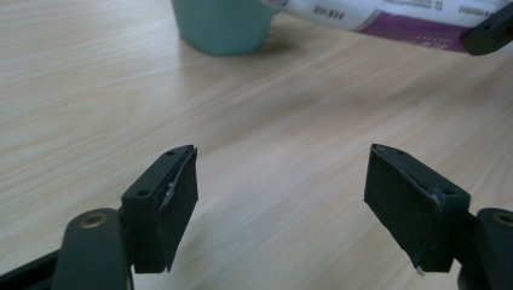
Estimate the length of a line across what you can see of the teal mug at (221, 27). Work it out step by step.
Actual span ≈ 6.6 cm
Opposite edges: (178, 27), (269, 27)
Span in the image = 269 - 178 = 91 px
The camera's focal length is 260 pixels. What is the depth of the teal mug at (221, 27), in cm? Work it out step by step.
Distance from the camera = focal length * actual span / span in the image = 260 * 6.6 / 91 = 18.9 cm
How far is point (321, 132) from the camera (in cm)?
17.1
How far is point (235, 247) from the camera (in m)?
0.124
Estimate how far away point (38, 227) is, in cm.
11.8
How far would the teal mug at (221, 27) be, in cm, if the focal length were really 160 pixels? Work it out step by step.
Distance from the camera = focal length * actual span / span in the image = 160 * 6.6 / 91 = 11.6 cm
